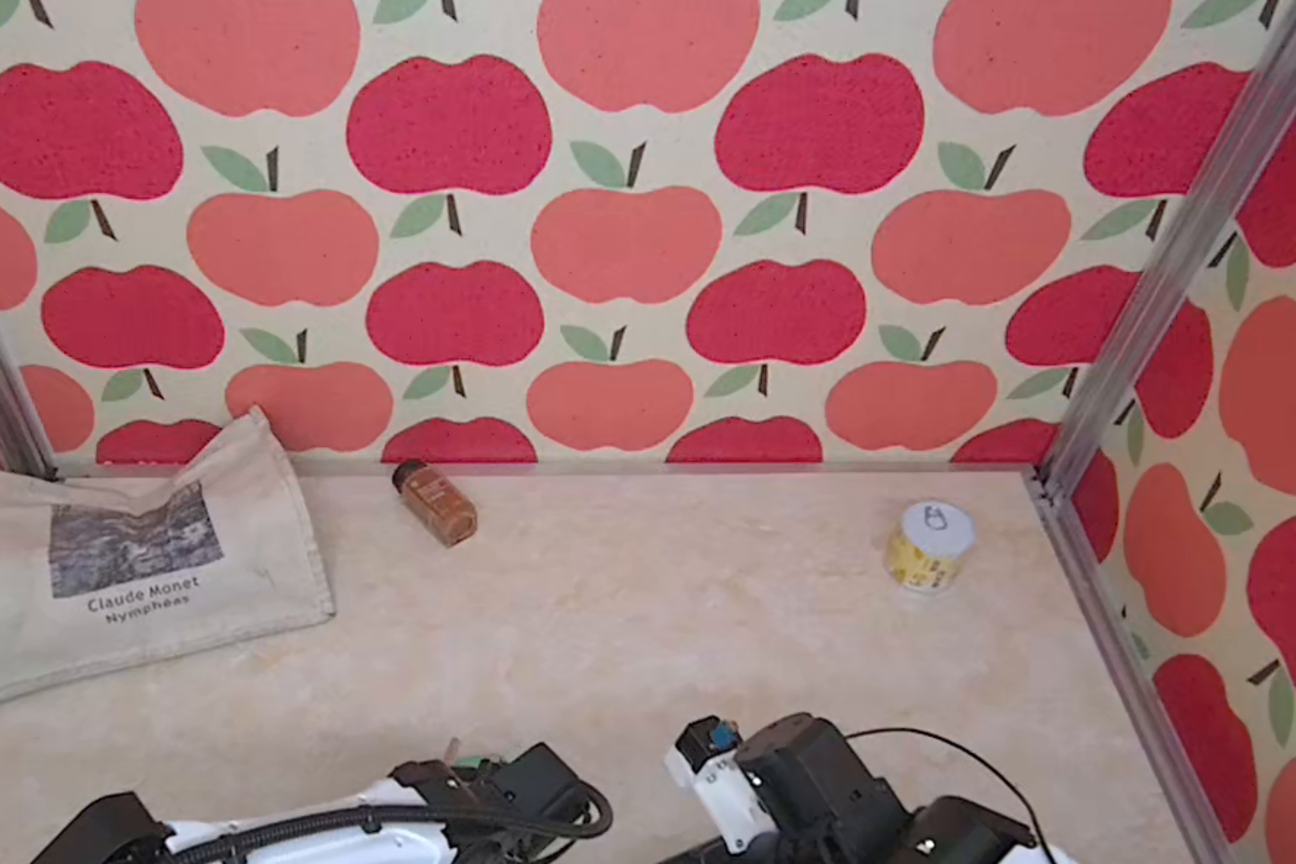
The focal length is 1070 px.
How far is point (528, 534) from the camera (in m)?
1.183
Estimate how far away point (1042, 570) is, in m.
1.156
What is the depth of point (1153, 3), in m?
0.889
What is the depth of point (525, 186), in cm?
102.5
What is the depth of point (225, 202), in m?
1.041
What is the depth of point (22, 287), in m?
1.099
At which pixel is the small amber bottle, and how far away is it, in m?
(433, 497), 1.162 m
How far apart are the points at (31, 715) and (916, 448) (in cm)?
101.0
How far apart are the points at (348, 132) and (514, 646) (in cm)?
51.6
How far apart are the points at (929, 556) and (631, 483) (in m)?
0.331
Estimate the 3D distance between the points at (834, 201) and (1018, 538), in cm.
42.7
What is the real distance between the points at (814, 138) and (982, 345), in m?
0.323
